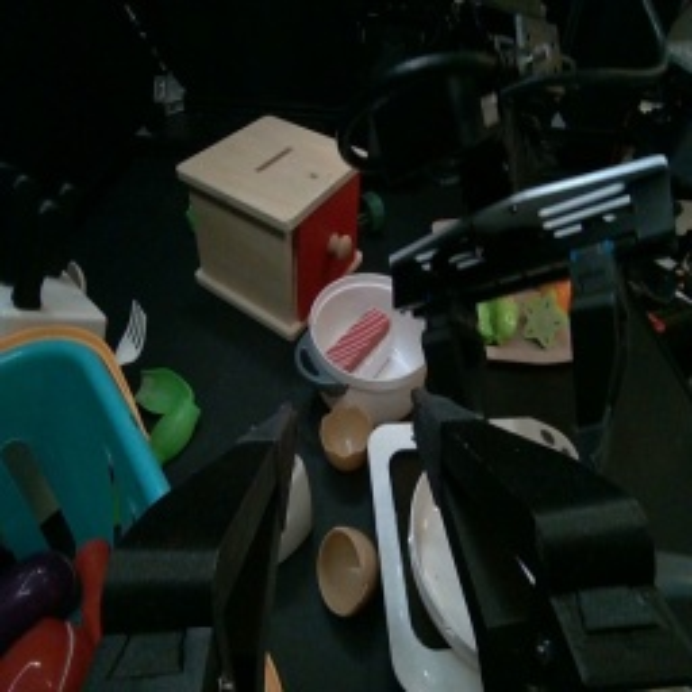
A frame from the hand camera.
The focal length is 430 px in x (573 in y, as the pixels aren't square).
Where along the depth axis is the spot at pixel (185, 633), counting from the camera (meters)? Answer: 0.069
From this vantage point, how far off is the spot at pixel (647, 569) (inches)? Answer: 2.8
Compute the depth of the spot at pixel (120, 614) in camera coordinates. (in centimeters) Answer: 6.8
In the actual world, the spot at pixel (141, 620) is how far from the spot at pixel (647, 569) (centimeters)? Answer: 8.5
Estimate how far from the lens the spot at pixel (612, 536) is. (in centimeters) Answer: 7.2
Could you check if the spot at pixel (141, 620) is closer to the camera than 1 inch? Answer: no
